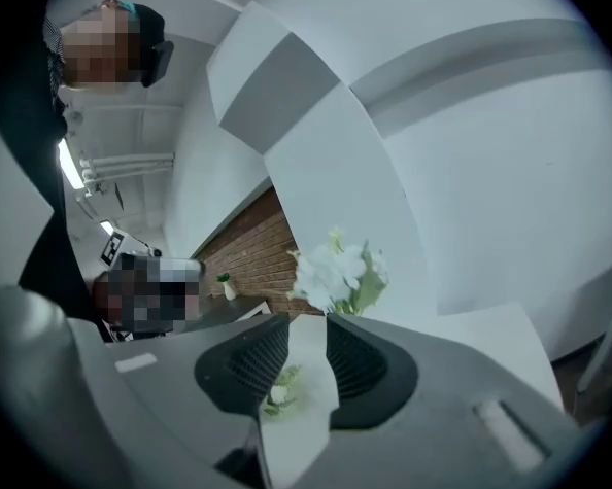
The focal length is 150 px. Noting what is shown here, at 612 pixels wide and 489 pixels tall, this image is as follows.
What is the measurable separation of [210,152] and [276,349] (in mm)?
1295

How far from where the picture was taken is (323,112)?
1.241 ft

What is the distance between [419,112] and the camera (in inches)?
13.67

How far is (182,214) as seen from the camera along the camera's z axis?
172.6cm

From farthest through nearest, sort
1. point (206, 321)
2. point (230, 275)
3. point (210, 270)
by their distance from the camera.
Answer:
point (210, 270) > point (230, 275) > point (206, 321)

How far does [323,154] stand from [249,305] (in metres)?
1.184

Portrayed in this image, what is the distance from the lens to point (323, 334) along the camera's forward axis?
1.718 ft

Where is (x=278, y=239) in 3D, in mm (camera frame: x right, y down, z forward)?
(-167, -31, 943)

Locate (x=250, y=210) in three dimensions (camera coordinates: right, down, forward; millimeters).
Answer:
(-381, -232, 1027)

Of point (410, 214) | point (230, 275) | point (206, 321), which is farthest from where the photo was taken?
point (230, 275)

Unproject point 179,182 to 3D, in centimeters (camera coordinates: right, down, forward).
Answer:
(-157.6, -75.1, 155.0)

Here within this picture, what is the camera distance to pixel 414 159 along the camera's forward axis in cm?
41.4

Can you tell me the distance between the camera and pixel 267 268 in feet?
3.628

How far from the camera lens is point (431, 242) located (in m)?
0.456

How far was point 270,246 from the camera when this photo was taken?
39.80 inches

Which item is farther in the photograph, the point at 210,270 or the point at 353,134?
the point at 210,270

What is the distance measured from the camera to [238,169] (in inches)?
30.36

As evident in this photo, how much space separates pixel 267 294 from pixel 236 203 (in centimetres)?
74.4

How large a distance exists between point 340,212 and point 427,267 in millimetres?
288

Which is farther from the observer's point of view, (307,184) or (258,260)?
(258,260)

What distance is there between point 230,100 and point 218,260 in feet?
5.333

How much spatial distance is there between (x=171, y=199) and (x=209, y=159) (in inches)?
72.62
